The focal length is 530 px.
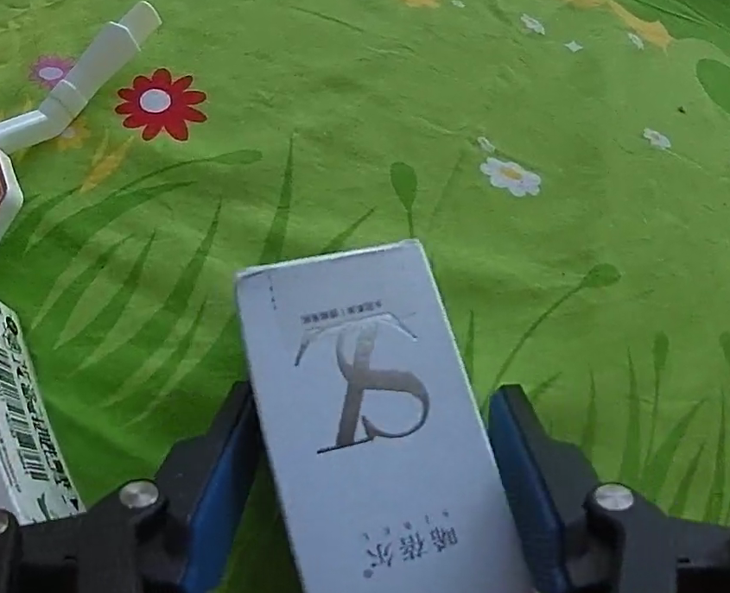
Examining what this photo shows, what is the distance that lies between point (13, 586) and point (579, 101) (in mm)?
228

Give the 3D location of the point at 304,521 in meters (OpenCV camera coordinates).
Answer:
(-0.011, 0.040, 0.087)

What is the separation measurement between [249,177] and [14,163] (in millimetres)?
93

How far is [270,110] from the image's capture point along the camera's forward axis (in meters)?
0.176

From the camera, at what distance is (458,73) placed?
19.2cm

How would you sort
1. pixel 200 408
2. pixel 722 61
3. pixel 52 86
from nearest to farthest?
pixel 200 408
pixel 52 86
pixel 722 61

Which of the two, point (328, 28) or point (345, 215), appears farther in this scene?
point (328, 28)

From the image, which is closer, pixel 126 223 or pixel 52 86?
pixel 126 223

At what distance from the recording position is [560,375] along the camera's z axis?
0.143 meters

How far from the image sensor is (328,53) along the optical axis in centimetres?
19.2

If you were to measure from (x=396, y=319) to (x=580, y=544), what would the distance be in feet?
0.181

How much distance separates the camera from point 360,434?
0.094 metres

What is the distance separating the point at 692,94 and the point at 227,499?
0.252m

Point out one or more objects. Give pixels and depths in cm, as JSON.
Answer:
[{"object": "grey-white box", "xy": [371, 444], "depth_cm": 9.4}]

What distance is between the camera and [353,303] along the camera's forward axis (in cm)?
10.7

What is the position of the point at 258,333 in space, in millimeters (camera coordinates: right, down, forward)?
(-20, 7, 101)

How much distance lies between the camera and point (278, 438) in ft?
0.304

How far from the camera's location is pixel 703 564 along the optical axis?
63mm
